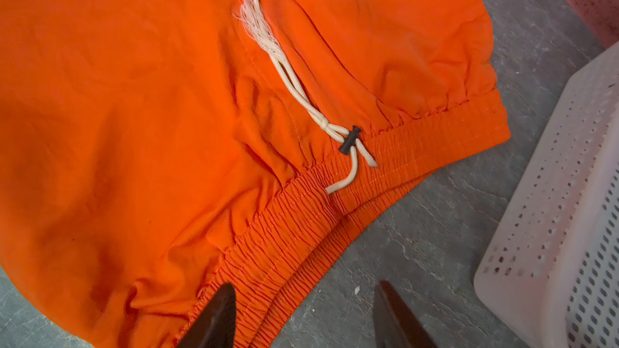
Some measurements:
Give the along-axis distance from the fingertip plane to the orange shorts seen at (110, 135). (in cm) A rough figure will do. 14 cm.
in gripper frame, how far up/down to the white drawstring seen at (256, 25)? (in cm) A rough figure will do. Up 6 cm.
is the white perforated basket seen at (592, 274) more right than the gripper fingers Yes.
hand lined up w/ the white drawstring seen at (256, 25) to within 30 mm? No.
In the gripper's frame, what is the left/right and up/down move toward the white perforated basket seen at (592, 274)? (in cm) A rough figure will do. Right 29 cm; down 15 cm.
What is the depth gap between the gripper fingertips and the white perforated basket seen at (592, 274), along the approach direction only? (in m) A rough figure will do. 0.13 m.
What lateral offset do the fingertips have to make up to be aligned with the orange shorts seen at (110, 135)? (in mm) Left 143 mm.
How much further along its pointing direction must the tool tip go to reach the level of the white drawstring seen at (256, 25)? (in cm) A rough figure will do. 20 cm.
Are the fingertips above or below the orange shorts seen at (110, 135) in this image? Below.
